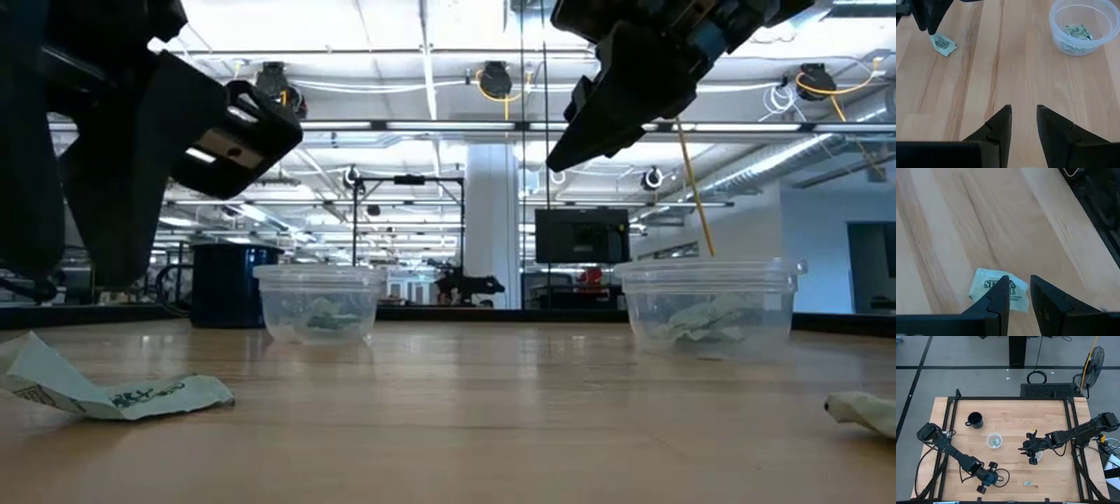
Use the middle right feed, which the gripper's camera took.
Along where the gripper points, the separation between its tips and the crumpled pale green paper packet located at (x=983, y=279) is 2.7cm.
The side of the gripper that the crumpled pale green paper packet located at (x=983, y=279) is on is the left.
